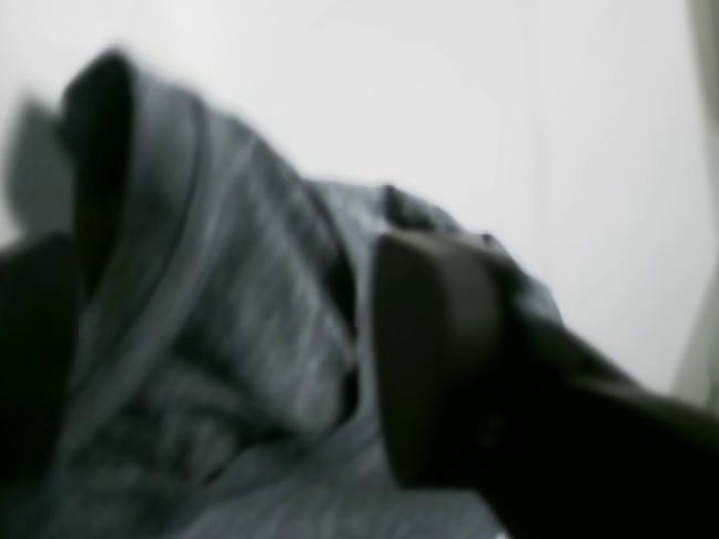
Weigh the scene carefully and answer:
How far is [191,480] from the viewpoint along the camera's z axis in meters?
0.17

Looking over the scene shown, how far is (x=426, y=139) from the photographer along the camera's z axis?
30.0 centimetres

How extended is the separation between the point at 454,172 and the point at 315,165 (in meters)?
0.10

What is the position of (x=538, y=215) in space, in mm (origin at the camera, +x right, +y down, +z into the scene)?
(105, -32, 400)

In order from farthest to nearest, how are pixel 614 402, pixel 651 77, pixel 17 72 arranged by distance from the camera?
pixel 651 77 > pixel 17 72 > pixel 614 402

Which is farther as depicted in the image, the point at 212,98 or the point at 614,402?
the point at 212,98

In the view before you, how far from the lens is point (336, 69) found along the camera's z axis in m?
0.25

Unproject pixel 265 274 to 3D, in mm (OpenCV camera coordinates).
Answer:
(-28, 1, 177)

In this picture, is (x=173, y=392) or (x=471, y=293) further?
(x=173, y=392)

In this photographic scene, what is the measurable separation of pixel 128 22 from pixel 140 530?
0.15m

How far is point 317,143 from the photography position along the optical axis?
243mm

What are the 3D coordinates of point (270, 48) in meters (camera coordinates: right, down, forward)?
(-0.033, -0.080, 0.220)

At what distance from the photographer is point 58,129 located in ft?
0.53

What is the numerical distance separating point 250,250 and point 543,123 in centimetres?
26.8

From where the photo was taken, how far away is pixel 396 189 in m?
0.27

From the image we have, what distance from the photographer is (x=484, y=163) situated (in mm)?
344

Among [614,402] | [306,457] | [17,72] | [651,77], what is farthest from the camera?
[651,77]

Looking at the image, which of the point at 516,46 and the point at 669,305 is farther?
the point at 669,305

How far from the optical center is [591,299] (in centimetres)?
47.8

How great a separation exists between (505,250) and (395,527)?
192 mm

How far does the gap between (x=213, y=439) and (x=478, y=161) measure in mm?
220

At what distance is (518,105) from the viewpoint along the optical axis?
0.36m

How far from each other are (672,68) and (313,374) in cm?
49.4
